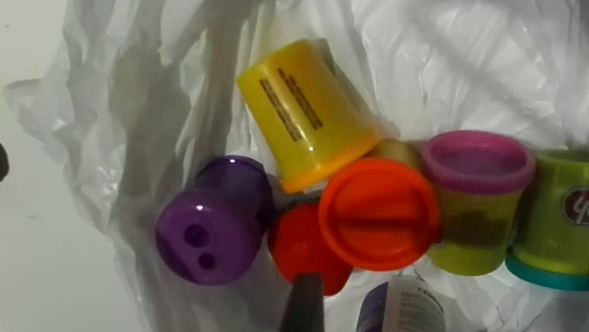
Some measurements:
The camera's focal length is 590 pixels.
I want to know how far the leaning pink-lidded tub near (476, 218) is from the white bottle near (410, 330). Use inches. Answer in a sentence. The real-world distance between the leaning pink-lidded tub near (476, 218) and the white bottle is approximately 2.4 inches.
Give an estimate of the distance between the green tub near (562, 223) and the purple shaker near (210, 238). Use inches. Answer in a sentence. From the green tub near (562, 223) to the purple shaker it is 6.0 inches.
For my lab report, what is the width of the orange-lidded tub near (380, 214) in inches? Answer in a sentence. For the orange-lidded tub near (380, 214), the width is 2.0 inches.
